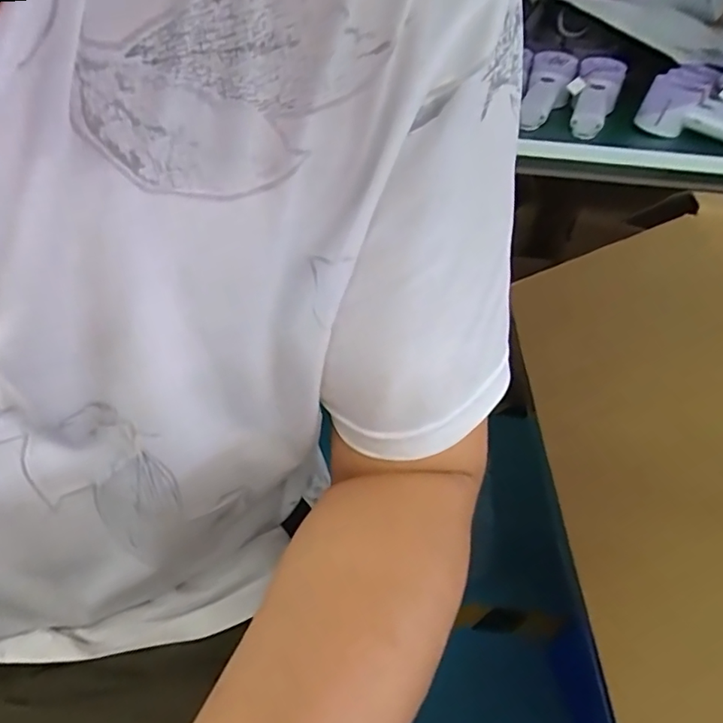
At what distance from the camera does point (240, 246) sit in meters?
0.209

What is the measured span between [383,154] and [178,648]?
301 mm

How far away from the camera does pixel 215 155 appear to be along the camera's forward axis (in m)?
0.188

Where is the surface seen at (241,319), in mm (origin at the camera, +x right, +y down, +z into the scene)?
(-51, -18, 233)

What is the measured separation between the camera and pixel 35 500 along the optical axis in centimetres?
28.0

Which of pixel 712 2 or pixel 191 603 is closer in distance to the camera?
pixel 191 603

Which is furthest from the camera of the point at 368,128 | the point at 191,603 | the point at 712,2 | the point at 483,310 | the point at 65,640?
the point at 712,2

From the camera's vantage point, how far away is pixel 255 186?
0.195 meters

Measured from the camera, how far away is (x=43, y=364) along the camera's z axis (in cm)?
22.4

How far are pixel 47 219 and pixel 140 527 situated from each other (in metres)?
0.177

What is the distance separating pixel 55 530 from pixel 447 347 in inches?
9.01

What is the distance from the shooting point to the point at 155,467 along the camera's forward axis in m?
0.261

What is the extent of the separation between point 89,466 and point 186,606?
0.457 ft

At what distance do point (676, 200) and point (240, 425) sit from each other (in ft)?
2.108

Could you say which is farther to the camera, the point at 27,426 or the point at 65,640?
the point at 65,640

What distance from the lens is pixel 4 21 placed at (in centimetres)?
14.7

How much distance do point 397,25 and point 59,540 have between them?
0.970ft

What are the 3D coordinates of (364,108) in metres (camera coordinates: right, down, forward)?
(0.001, -0.086, 0.186)

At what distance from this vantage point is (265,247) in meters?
0.211

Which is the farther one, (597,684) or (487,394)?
(597,684)

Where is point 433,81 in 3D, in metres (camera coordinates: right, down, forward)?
(0.024, -0.094, 0.184)

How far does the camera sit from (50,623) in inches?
12.96

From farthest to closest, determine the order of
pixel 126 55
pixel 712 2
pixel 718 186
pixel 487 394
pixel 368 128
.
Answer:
pixel 712 2
pixel 718 186
pixel 487 394
pixel 368 128
pixel 126 55
